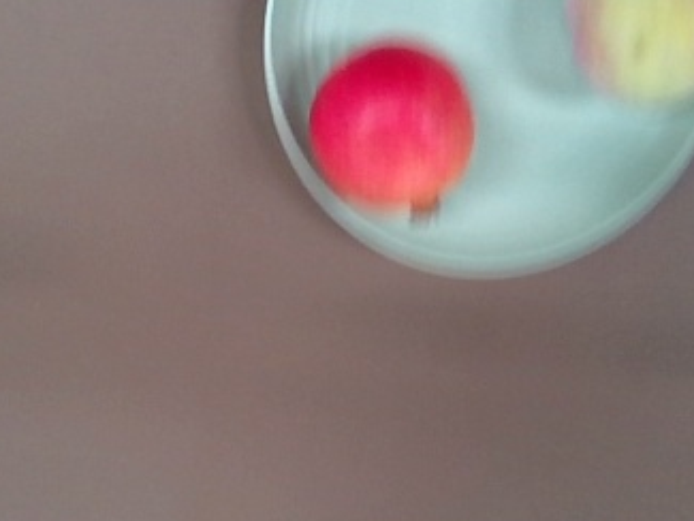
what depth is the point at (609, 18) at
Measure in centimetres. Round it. roughly 38 centimeters
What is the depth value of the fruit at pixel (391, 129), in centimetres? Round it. roughly 37 centimeters
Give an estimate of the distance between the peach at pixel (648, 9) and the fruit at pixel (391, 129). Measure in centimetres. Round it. roughly 12 centimeters
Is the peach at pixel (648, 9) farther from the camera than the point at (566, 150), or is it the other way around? the point at (566, 150)
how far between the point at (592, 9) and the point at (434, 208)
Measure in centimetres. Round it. roughly 11 centimeters
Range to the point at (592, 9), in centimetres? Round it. roughly 38 centimeters
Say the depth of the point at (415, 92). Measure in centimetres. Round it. roughly 37 centimeters
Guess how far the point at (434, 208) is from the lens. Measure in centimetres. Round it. roughly 41 centimeters
